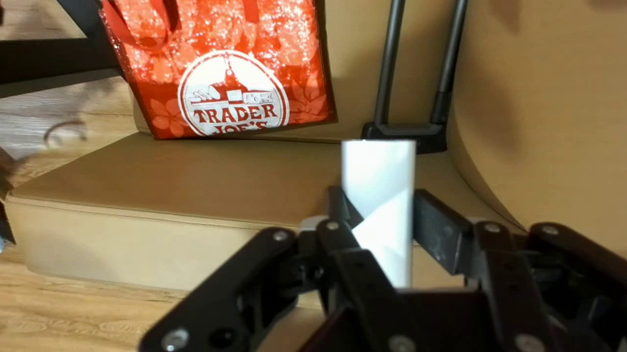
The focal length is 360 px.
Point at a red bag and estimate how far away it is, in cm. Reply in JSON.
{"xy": [221, 56], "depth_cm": 49.4}
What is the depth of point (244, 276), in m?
0.10
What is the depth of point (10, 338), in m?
1.53
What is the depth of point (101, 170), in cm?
45.9
